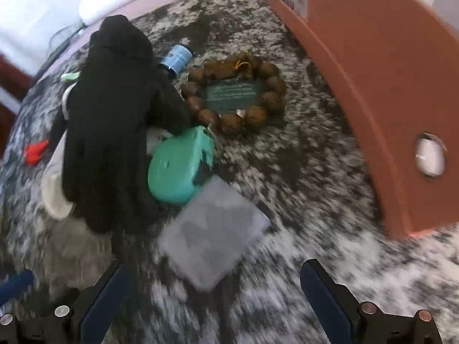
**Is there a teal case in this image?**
yes

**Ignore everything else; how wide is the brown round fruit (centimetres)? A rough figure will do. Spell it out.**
no brown round fruit in view

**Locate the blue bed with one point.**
can't see any blue bed

